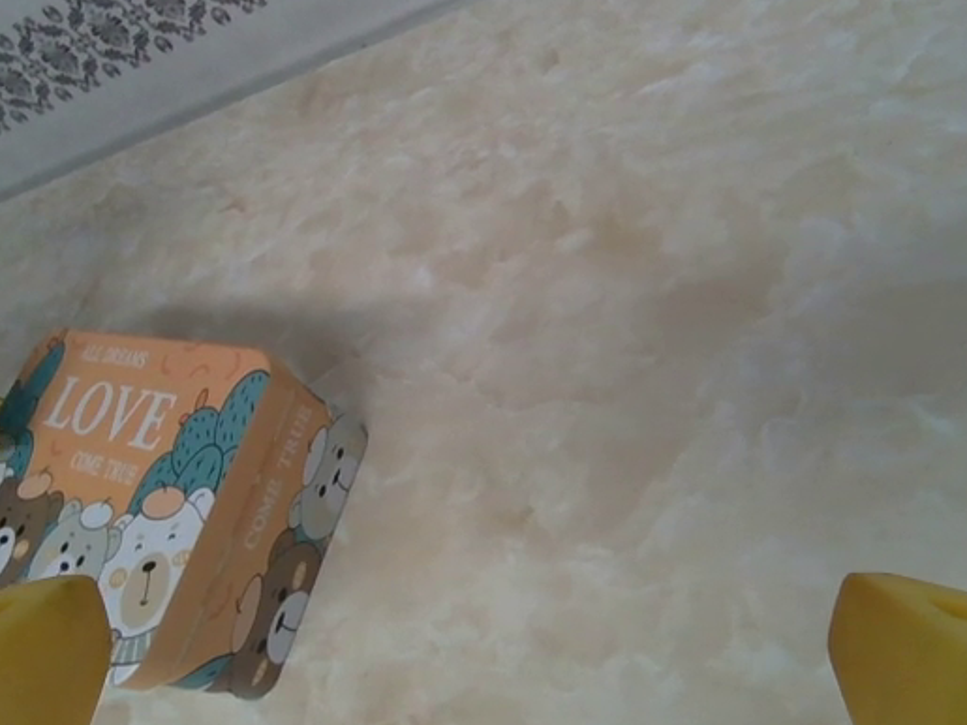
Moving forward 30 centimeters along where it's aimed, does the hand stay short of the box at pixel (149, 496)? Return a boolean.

false

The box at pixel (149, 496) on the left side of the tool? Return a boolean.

true

